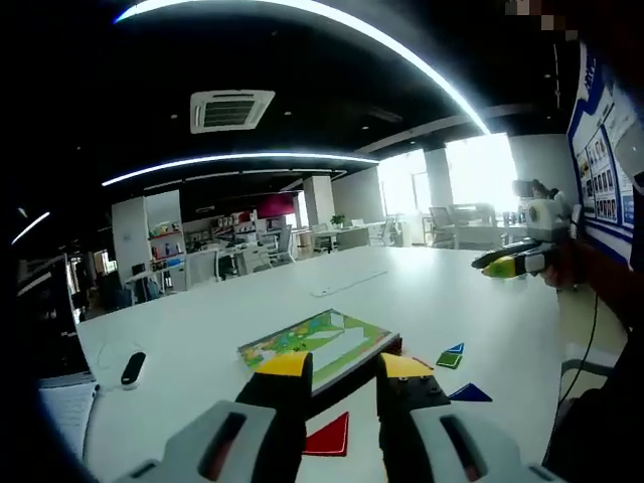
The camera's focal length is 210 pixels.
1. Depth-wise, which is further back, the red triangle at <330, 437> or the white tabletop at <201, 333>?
The white tabletop.
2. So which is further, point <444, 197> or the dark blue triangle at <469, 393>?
Point <444, 197>.
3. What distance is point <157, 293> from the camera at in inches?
105.6 inches.
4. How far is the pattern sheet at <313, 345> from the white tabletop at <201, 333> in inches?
12.4 inches.
